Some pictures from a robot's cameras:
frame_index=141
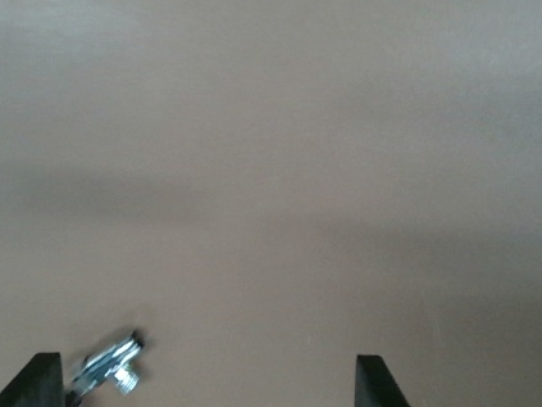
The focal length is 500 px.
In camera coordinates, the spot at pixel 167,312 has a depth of 14.6 in.
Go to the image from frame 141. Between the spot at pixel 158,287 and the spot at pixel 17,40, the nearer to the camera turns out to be the spot at pixel 17,40.
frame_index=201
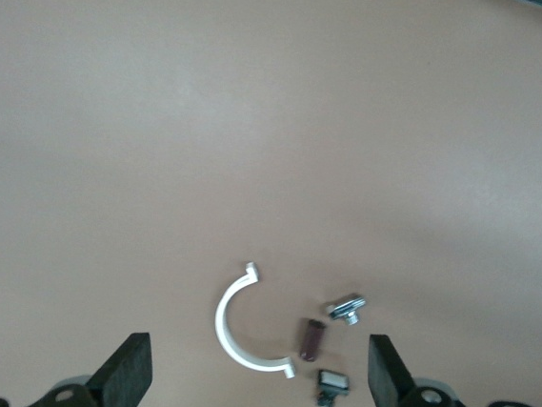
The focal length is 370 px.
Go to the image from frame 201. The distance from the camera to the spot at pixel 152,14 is 22.1 in.
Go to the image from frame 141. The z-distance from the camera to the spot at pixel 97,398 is 15.5 in.
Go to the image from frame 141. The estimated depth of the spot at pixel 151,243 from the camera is 14.0 in.
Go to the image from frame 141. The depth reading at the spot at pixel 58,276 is 14.3 in.
